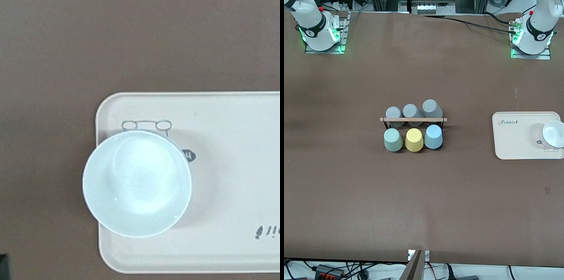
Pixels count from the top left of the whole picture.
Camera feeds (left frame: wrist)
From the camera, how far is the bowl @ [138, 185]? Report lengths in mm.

approximately 560 millimetres

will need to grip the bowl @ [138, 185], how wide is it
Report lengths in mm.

approximately 120 millimetres

